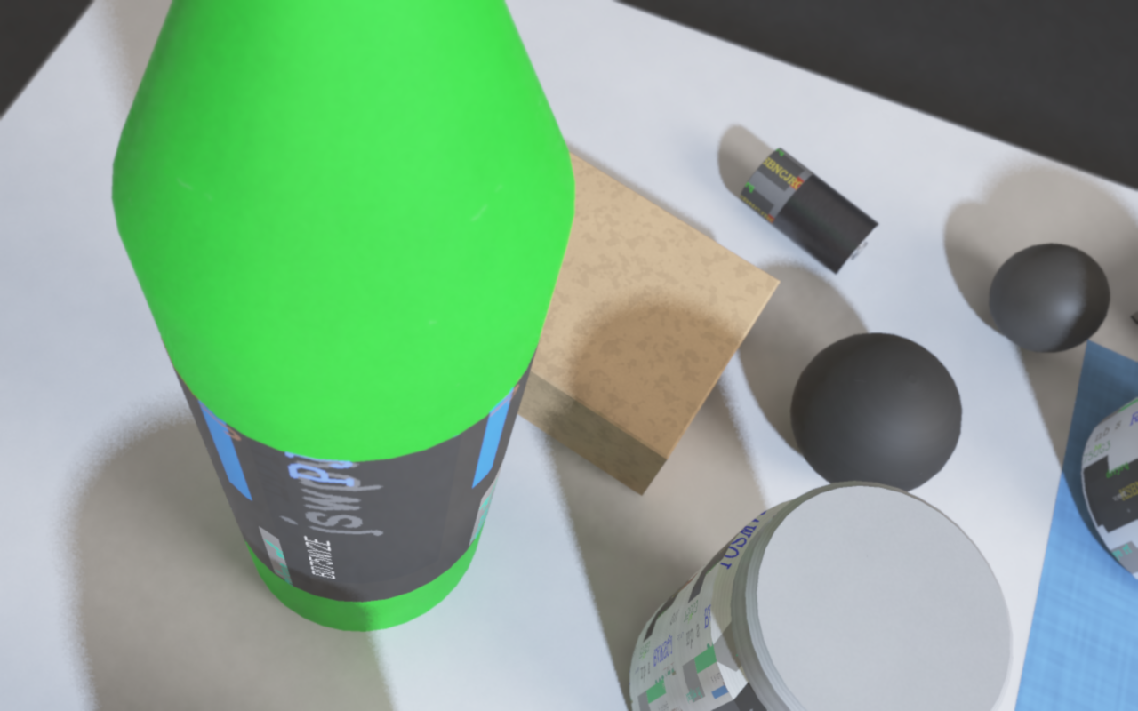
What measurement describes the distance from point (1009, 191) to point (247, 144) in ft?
1.300

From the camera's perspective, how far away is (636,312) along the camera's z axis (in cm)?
34.3

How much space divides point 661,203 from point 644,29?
0.094m

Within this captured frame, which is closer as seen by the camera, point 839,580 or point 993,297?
point 839,580

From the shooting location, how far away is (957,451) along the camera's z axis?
1.253 ft

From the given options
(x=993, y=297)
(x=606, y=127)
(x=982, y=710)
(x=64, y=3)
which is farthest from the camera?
(x=64, y=3)

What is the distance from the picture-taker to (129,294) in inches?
13.99

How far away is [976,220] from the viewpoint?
43.5 cm

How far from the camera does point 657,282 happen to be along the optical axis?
0.349 meters

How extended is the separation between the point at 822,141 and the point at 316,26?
35.6 cm

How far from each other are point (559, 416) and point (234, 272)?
0.205m

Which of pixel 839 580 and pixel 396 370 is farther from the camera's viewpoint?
pixel 839 580

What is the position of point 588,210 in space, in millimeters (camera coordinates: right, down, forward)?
(7, -51, 358)

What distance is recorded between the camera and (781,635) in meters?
0.220

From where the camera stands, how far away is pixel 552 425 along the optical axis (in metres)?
0.349

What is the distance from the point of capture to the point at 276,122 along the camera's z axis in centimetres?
12.7

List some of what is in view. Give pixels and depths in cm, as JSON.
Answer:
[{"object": "ball", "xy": [877, 411], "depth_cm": 32.3}]

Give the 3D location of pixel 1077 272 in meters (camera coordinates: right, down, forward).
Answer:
(0.188, -0.031, 0.375)
